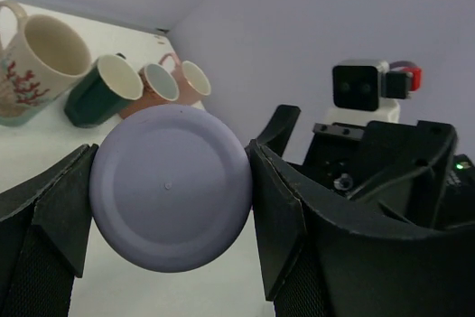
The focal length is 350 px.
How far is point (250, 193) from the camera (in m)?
0.13
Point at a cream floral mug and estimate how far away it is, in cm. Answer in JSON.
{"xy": [16, 79], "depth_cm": 41.1}
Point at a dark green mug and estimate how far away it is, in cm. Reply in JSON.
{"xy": [112, 84], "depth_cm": 52.5}
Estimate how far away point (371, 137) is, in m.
0.27
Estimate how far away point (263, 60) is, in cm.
89.6
